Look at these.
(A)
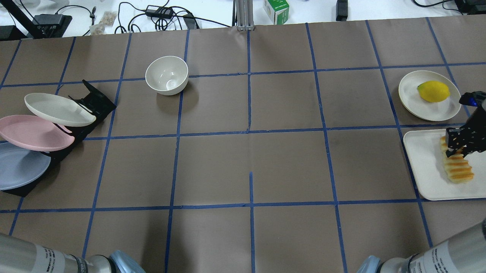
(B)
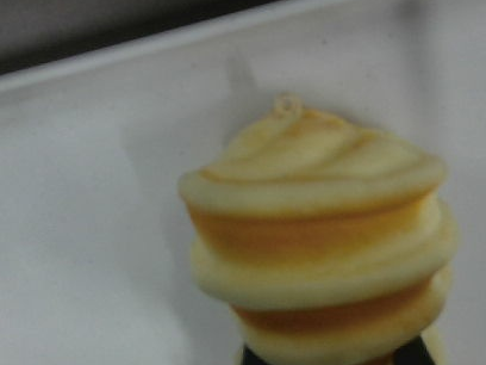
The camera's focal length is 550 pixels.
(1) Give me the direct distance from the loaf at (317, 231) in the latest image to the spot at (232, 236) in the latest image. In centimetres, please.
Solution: I get 1.8 cm.
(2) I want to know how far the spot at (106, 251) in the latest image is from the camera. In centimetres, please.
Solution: Maybe 16.1 cm.
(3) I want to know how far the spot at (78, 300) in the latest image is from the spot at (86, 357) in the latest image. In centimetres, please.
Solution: Estimated: 2.3 cm.
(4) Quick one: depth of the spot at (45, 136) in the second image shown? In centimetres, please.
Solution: Close to 14.3 cm.
